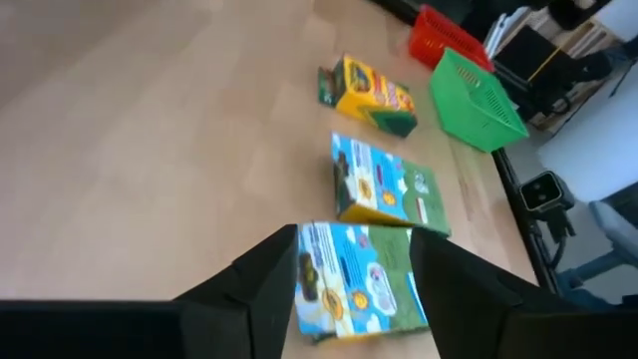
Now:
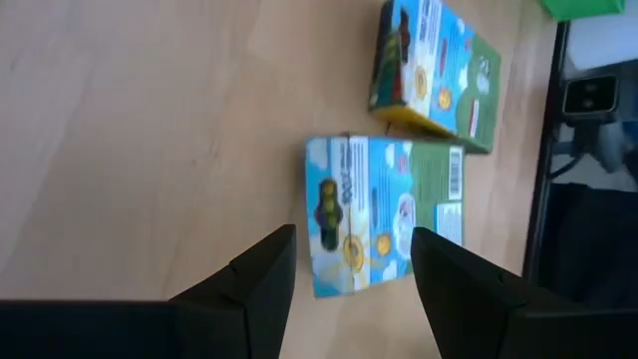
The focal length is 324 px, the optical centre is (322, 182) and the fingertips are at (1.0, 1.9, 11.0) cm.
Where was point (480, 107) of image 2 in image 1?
[425, 202]
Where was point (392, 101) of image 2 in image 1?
[347, 203]
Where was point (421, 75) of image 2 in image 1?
[363, 184]
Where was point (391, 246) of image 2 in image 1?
[368, 303]
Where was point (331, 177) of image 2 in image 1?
[305, 250]
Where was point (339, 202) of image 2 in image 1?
[314, 266]
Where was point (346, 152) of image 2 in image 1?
[313, 232]
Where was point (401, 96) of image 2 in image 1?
[349, 197]
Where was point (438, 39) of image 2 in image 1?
[371, 164]
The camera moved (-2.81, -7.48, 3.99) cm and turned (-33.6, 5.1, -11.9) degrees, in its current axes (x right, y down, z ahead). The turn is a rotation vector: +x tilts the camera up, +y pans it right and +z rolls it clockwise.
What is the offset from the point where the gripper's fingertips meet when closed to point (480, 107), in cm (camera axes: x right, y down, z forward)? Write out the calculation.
Match in image 1: (425, 202)
Lens distortion: small
With the camera's turn undone = (425, 202) rotated by (33.6, -5.1, 11.9) degrees = (419, 20)
Parallax in y = 20 - 107 = -87 px
Pixels from centre = 20 - 182 = -162 px
Depth = (focal length · move down - pixels from centre · move ahead) / parallax = (324 · (-7.48) - (-162) · 3.99) / (-87) = (-2423.52 - (-646.38)) / (-87) = -1777.14 / (-87) = 20.4 cm
Right of the camera = (x - centre x) · depth / focal length = (480 - 322) · 20.4 / 324 = 9.9 cm
Down from the camera = (y - centre y) · depth / focal length = (107 - 182) · 20.4 / 324 = -4.7 cm
Offset = (right, down, depth) - fingertips = (9.9, -4.7, 20.4) - (1.0, 1.9, 11.0) = (8.9, -6.6, 9.4) cm
Would the fingertips close on that exact spot? no
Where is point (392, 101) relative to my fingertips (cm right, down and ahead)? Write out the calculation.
Match in image 1: (347, 203)
Lens distortion: small
With the camera's turn undone = (347, 203) rotated by (33.6, -5.1, 11.9) degrees = (336, 0)
Parallax in y = 0 - 101 = -101 px
Pixels from centre = 0 - 182 = -182 px
Depth = (focal length · move down - pixels from centre · move ahead) / parallax = (324 · (-7.48) - (-182) · 3.99) / (-101) = (-2423.52 - (-726.18)) / (-101) = -1697.34 / (-101) = 16.8 cm
Right of the camera = (x - centre x) · depth / focal length = (392 - 322) · 16.8 / 324 = 3.6 cm
Down from the camera = (y - centre y) · depth / focal length = (101 - 182) · 16.8 / 324 = -4.2 cm
Offset = (right, down, depth) - fingertips = (3.6, -4.2, 16.8) - (1.0, 1.9, 11.0) = (2.6, -6.1, 5.8) cm
Would the fingertips close on that exact spot? no
